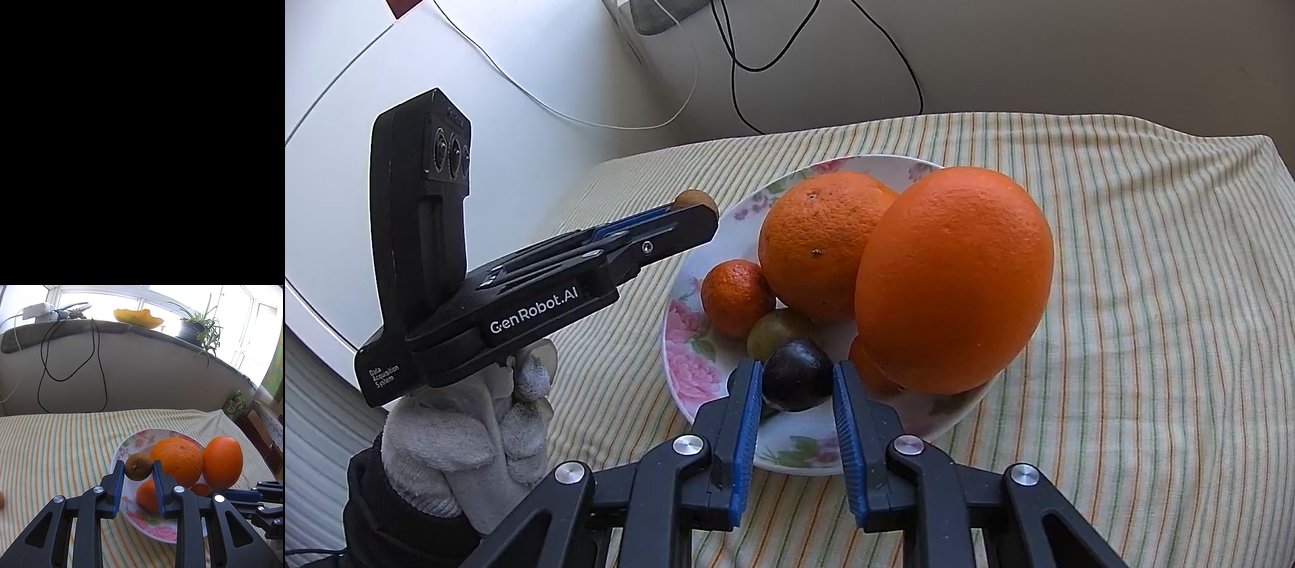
additional distance the spot at (54, 467) beyond the flowered plate at pixel (156, 529) (cm) = 4.5
the spot at (79, 394) observed depth (cm) = 40.5
depth of the spot at (25, 437) (cm) = 16.5
depth reading for the spot at (49, 400) (cm) = 36.4
distance camera to the spot at (192, 504) (cm) = 6.2
